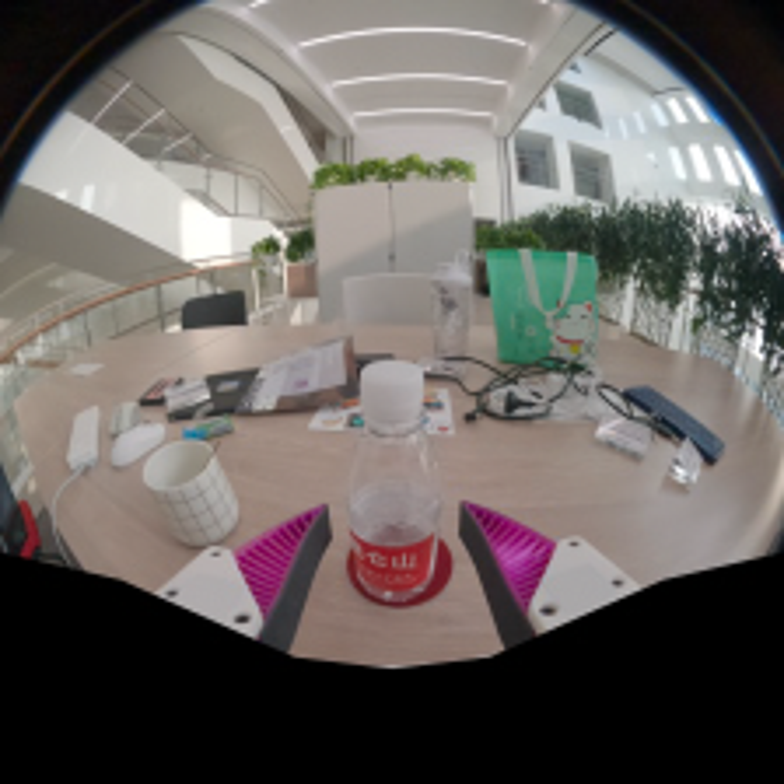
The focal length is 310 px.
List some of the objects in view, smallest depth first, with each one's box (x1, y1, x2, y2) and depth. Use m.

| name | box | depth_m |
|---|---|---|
| clear water bottle | [350, 360, 441, 602] | 0.142 |
| white grid mug | [144, 441, 238, 546] | 0.210 |
| red round coaster | [346, 539, 452, 609] | 0.215 |
| green gift bag | [486, 248, 598, 364] | 0.567 |
| black cable | [441, 357, 588, 420] | 0.571 |
| clear plastic water bottle | [430, 252, 472, 374] | 0.575 |
| white chair | [343, 273, 430, 326] | 1.074 |
| green potted plant | [392, 154, 430, 182] | 2.417 |
| green potted plant | [438, 158, 476, 182] | 2.421 |
| green potted plant | [354, 158, 392, 182] | 2.453 |
| green potted plant | [312, 164, 357, 189] | 2.484 |
| green potted plant | [476, 217, 546, 294] | 2.652 |
| green potted plant | [252, 234, 280, 284] | 2.916 |
| green potted plant | [284, 228, 315, 298] | 2.989 |

